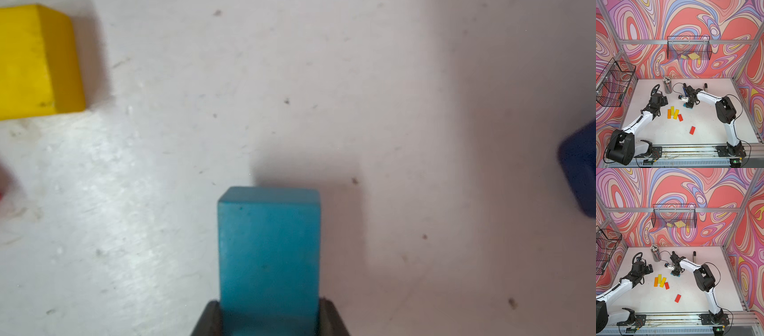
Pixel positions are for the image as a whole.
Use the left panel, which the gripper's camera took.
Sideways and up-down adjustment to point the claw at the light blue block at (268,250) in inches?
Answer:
0.2 inches to the left and 1.0 inches up, roughly.
